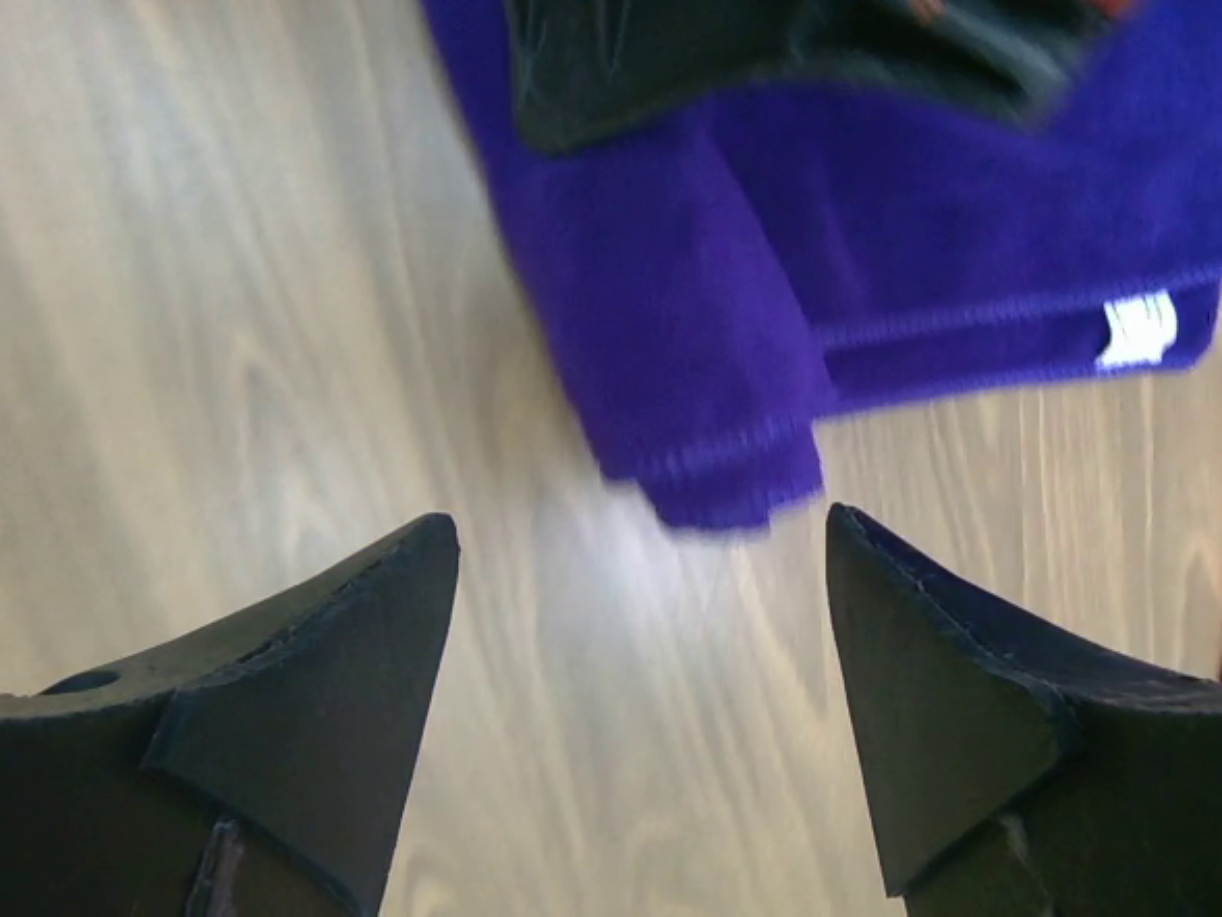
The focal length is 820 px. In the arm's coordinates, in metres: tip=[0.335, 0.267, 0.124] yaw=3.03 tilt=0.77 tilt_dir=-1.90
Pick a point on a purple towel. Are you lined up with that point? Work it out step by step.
Purple towel: pixel (868, 272)
Where the gripper would land, going straight down: (609, 486)
Gap right in the image ≈ 0.082 m
Gap up in the image ≈ 0.051 m
Image right, in the arm's axes = (cos(yaw), sin(yaw)) = (cos(3.03), sin(3.03)) = (-0.994, 0.111)
Image up, in the arm's axes = (-sin(yaw), cos(yaw)) = (-0.111, -0.994)
Move = gap right * image right + gap up * image up = 0.082 * (-0.994, 0.111) + 0.051 * (-0.111, -0.994) = (-0.087, -0.042) m
Target = tip + move = (0.335, 0.267) + (-0.087, -0.042) = (0.248, 0.225) m
Distance to move = sqrt((-0.087)^2 + (-0.042)^2) = 0.097 m
Lined up (within 0.02 m)? 0.097 >= 0.02, so no
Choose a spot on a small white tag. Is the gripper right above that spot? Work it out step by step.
Small white tag: pixel (1146, 326)
Where the gripper would land, going straight down: (609, 486)
Gap right in the image ≈ 0.176 m
Gap up in the image ≈ 0.035 m
Image right, in the arm's axes = (cos(yaw), sin(yaw)) = (cos(3.03), sin(3.03)) = (-0.994, 0.111)
Image up, in the arm's axes = (-sin(yaw), cos(yaw)) = (-0.111, -0.994)
Move = gap right * image right + gap up * image up = 0.176 * (-0.994, 0.111) + 0.035 * (-0.111, -0.994) = (-0.179, -0.015) m
Target = tip + move = (0.335, 0.267) + (-0.179, -0.015) = (0.156, 0.252) m
Distance to move = sqrt((-0.179)^2 + (-0.015)^2) = 0.180 m
Lined up (within 0.02 m)? 0.180 >= 0.02, so no
